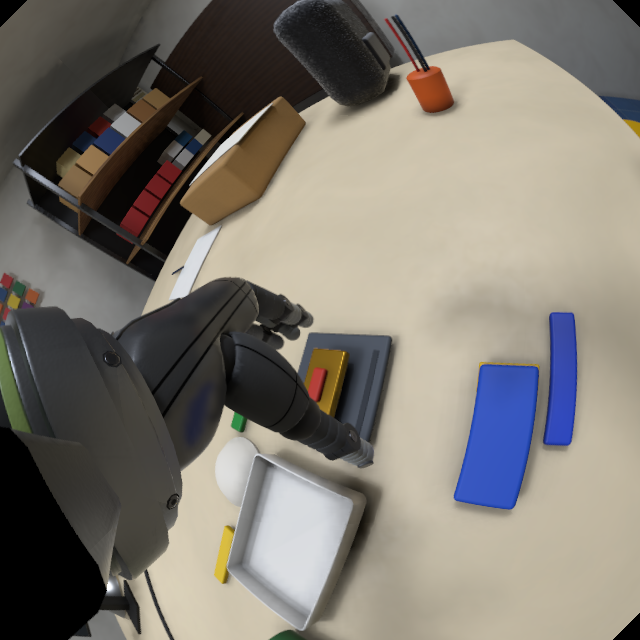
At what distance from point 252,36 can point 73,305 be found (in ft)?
9.666

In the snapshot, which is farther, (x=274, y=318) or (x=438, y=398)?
(x=438, y=398)

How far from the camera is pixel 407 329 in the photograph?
11.82 inches

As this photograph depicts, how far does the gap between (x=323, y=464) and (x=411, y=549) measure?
0.493 feet

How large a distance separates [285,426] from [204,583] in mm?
571

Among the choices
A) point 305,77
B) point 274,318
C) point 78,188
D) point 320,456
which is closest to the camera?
point 274,318

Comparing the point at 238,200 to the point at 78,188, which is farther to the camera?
the point at 78,188

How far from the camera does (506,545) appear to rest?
13.2 cm

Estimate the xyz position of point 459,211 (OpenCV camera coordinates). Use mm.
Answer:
(200, -155, 315)

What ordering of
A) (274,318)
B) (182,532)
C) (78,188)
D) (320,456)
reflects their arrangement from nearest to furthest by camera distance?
1. (274,318)
2. (320,456)
3. (182,532)
4. (78,188)

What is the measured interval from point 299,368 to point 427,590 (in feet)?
1.078

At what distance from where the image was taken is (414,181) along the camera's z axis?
392 mm

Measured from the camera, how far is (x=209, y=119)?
2034mm

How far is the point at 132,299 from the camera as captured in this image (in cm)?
233.1

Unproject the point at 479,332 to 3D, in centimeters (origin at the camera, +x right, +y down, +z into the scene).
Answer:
(17.1, 1.3, 24.4)

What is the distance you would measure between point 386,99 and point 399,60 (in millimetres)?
1924

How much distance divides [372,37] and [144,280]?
292.7 cm

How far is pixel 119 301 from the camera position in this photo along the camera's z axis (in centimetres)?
221.2

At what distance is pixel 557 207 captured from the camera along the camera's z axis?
8.60 inches

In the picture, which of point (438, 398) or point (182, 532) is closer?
point (438, 398)

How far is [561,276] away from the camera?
19.9 centimetres

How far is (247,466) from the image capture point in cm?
33.2

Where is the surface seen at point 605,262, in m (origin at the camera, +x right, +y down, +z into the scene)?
(0.324, -0.065, 0.162)
